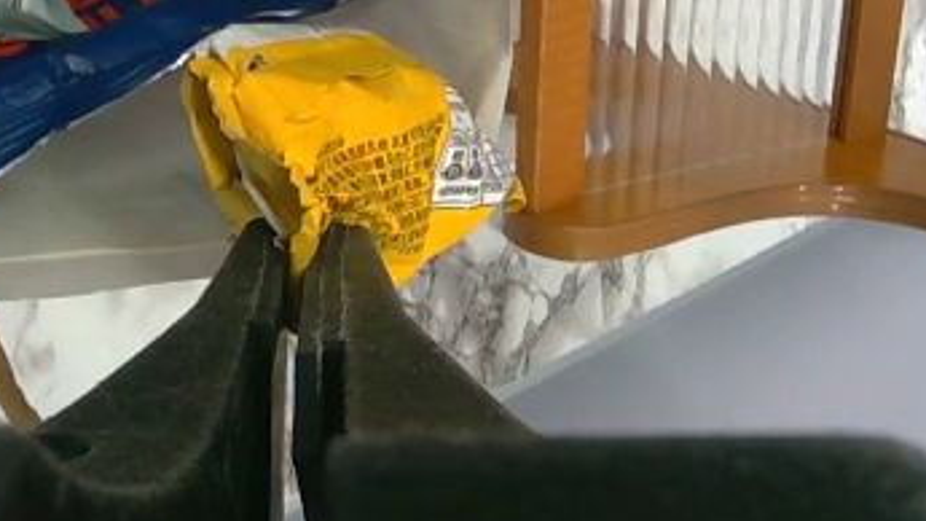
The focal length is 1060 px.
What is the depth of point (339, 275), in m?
0.118
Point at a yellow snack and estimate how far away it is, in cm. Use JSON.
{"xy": [323, 124], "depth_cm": 14.2}
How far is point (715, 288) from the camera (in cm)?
59.4
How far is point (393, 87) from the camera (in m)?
0.153
